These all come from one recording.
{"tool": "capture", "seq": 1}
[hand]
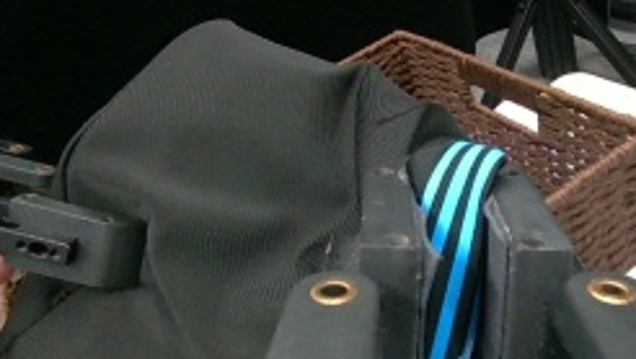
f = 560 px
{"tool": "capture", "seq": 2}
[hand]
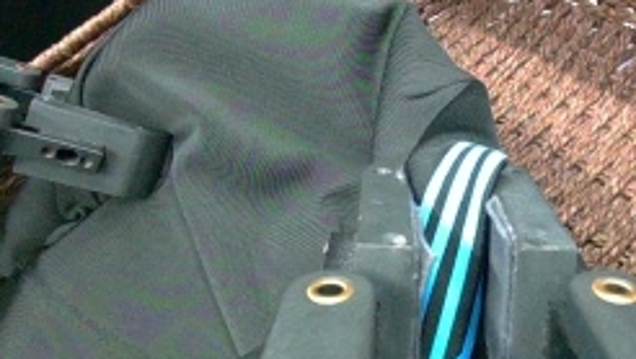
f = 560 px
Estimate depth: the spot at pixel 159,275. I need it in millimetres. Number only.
184

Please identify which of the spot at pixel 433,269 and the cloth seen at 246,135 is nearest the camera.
spot at pixel 433,269

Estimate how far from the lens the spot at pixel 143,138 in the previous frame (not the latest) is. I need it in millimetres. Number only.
187

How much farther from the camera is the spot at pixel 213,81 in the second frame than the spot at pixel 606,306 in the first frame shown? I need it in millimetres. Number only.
114

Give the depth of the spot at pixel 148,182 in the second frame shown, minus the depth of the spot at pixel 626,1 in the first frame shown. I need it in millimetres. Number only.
-1254

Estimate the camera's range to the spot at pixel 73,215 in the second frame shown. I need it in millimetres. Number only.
201

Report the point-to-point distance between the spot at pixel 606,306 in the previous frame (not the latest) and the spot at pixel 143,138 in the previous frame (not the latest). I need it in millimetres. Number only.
154

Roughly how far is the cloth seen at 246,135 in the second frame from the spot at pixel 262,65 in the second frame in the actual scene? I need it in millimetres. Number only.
22

